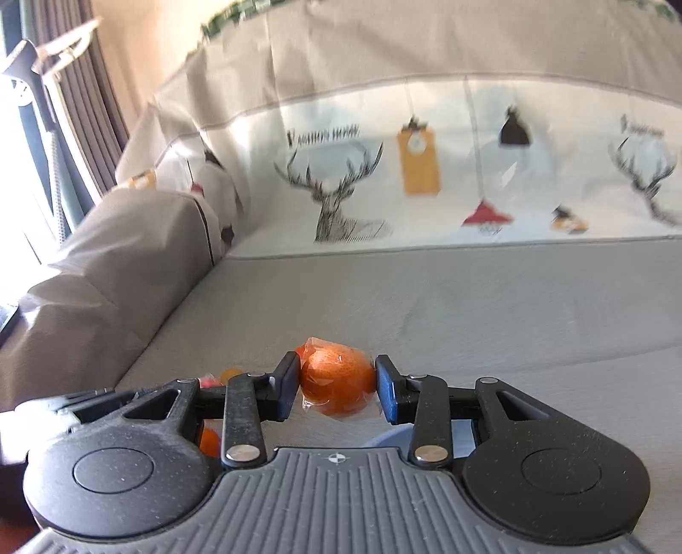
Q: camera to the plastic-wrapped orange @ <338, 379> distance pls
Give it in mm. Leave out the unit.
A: 122
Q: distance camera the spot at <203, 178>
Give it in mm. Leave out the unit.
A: 477
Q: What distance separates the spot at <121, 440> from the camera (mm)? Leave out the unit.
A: 52
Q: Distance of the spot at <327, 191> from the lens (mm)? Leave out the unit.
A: 534
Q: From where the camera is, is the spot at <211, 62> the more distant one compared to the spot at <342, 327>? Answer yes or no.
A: Yes
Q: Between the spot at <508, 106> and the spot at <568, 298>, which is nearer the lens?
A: spot at <568, 298>
